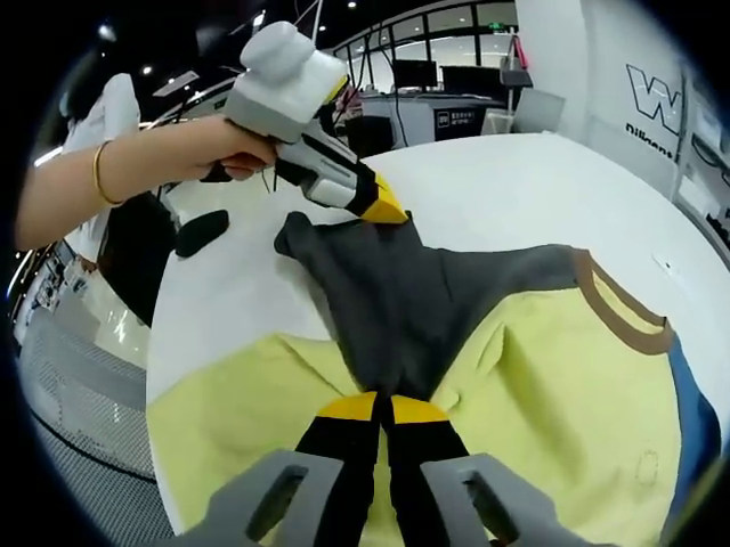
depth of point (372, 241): 19.9 cm.
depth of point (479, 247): 19.6 cm.
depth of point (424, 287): 16.8 cm.
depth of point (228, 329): 17.0 cm.
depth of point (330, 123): 53.5 cm.
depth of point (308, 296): 18.4 cm.
